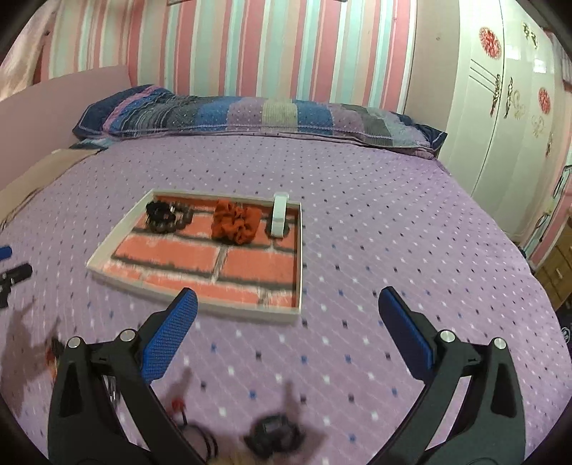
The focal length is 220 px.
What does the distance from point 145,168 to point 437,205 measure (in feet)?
3.078

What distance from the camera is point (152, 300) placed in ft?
0.837

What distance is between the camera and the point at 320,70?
1.260 m

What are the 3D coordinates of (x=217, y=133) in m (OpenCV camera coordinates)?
(-0.313, -0.436, 0.923)

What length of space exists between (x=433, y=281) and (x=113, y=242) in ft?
1.887

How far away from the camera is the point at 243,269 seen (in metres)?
0.325

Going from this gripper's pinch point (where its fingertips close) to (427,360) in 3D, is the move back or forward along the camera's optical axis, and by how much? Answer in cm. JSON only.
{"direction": "back", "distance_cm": 7.2}

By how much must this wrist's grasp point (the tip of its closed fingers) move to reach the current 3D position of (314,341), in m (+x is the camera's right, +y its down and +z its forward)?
(0.033, 0.102, 0.112)

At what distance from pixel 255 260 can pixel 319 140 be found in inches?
30.82

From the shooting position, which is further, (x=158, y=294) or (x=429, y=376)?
(x=158, y=294)

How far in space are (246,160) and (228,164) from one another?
0.248ft

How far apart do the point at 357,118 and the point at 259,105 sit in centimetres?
49.3

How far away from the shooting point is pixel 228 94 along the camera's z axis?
1389mm

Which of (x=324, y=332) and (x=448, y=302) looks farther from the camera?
(x=448, y=302)

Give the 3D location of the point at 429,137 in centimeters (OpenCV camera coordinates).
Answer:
(80.7, -50.3, 97.2)

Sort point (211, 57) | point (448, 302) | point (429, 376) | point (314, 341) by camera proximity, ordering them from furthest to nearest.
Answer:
point (211, 57) → point (448, 302) → point (314, 341) → point (429, 376)

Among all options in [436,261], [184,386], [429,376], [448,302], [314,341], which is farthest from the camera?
[436,261]

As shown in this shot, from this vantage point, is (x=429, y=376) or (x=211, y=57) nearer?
(x=429, y=376)

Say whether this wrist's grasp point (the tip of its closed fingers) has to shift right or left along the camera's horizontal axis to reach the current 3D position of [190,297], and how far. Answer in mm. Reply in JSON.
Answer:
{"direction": "left", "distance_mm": 51}

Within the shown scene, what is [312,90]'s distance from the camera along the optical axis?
135.8 cm

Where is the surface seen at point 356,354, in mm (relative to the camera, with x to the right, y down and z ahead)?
(86, 154, 226)

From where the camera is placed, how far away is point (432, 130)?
0.972 metres

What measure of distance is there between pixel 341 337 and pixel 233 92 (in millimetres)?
1669

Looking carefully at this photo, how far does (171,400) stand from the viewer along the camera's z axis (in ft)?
0.507

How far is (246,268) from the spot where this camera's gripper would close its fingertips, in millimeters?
208

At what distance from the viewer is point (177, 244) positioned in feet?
1.144

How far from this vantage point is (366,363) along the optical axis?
21.6 cm
